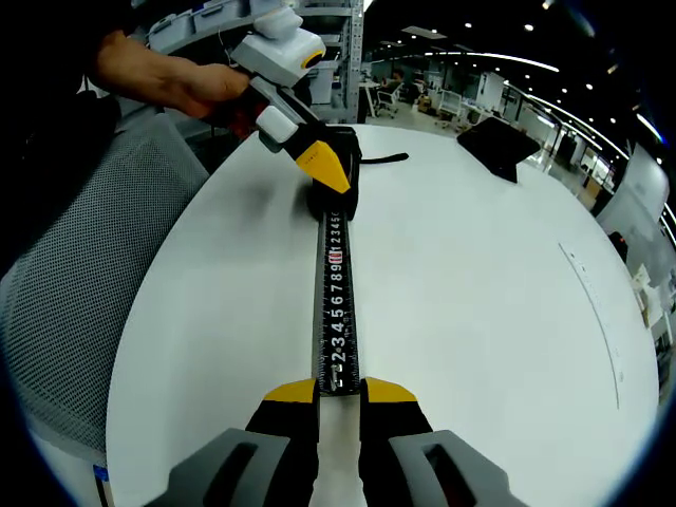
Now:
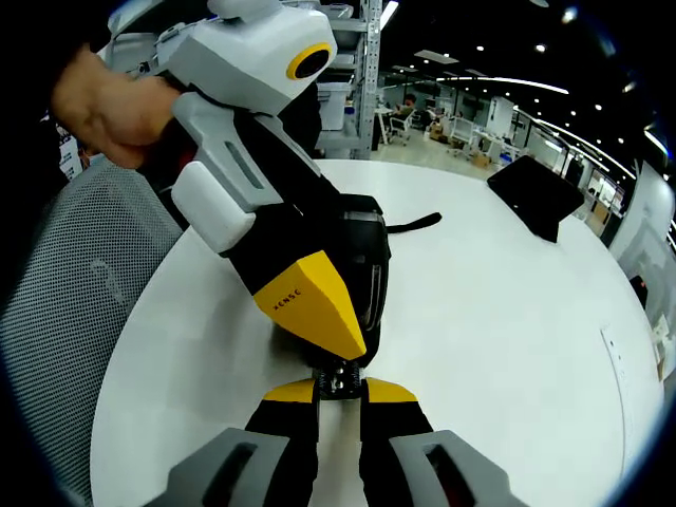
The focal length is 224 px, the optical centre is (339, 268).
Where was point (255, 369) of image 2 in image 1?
[280, 227]
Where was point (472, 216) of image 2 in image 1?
[436, 158]
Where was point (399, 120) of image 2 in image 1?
[386, 94]
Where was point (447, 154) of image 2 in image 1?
[435, 126]
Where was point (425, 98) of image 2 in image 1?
[413, 72]
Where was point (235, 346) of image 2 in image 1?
[265, 219]
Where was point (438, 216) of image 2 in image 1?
[406, 155]
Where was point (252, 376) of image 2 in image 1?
[279, 231]
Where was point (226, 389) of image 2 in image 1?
[260, 240]
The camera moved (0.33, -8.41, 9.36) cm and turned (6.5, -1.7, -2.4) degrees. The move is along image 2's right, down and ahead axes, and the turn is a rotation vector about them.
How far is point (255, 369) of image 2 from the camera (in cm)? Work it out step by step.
Same point in image 1: (280, 227)
Lens distortion: too large to triangulate
Depth by eye ≈ 12.9 cm
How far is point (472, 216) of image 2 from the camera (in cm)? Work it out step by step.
Same point in image 1: (436, 158)
Lens distortion: too large to triangulate
Depth by eye ≈ 29.7 cm
